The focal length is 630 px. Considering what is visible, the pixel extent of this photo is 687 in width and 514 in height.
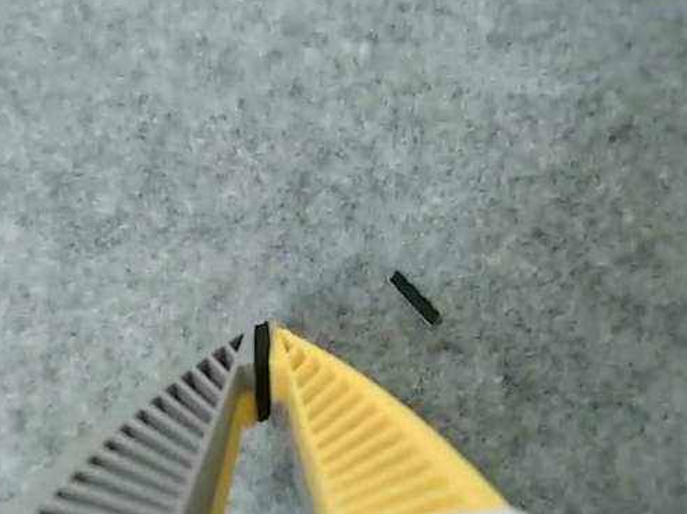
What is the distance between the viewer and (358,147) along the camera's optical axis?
0.136 m

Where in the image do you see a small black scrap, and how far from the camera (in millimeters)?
(415, 297), 133 millimeters

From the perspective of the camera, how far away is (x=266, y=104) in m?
0.136

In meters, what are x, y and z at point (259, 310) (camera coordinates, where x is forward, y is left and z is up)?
(0.133, 0.018, -0.011)

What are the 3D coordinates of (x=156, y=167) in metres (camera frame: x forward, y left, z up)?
(0.135, 0.041, 0.019)

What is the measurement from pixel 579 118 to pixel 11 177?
4.82 inches

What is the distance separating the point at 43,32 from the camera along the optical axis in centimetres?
13.7

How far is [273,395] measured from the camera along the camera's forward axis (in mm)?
115

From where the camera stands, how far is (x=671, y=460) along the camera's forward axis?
132mm

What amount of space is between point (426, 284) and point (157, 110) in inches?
2.72

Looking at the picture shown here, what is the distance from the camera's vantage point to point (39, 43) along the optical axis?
13.6 centimetres

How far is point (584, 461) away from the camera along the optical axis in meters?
0.132

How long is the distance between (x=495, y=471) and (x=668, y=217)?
6.3cm

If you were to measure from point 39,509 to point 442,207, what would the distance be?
9.3cm

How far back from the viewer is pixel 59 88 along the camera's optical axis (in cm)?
13.6
